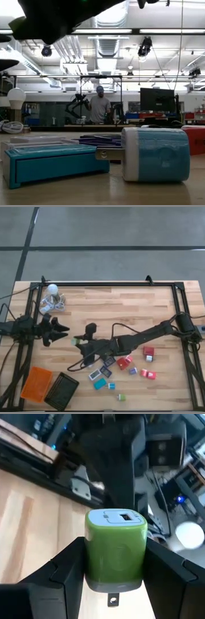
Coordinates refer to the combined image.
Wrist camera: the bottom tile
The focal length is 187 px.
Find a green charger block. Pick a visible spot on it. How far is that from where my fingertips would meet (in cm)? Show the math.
Where the fingertips would meet: pixel (116, 546), depth ≈ 10.9 cm
Green charger block: pixel (115, 548), depth ≈ 8.2 cm
Ahead = object depth − fingertip depth = 8.2 − 10.9 = -2.7 cm
Right of the fingertips ≈ -0.3 cm
Down from the fingertips ≈ -0.4 cm
Distance = √(ahead² + right² + down²) = √((-2.7)² + (-0.3)² + (-0.4)²) = 2.7 cm
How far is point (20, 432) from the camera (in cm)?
48.1
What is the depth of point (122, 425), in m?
0.157
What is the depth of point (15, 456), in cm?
37.4
